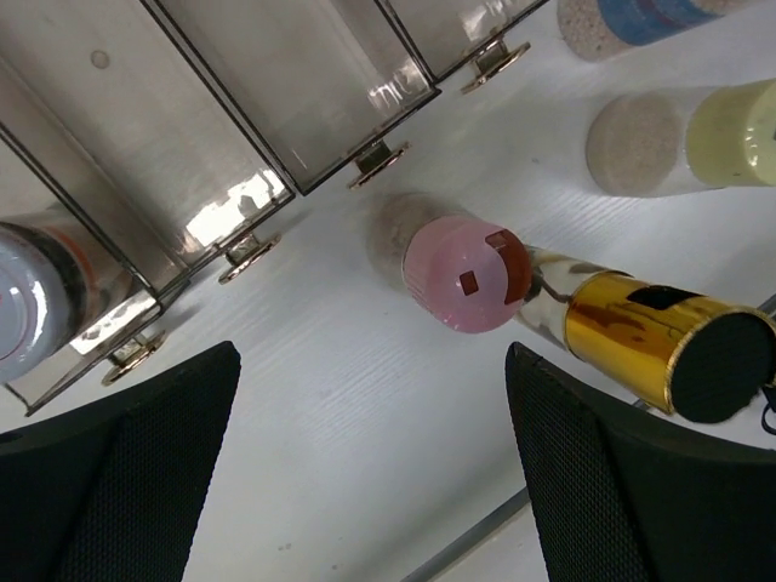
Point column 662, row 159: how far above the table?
It's 6 cm up.

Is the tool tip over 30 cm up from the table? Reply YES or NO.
NO.

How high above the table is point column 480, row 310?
It's 11 cm up.

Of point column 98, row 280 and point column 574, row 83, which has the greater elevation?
It's point column 98, row 280.

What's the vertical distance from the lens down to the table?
The camera is at 29 cm.

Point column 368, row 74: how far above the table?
It's 0 cm up.

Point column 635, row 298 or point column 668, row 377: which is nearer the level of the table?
It's point column 635, row 298.

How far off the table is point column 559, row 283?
Its height is 9 cm.

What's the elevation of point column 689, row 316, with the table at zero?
It's 16 cm up.

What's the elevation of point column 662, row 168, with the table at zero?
It's 6 cm up.

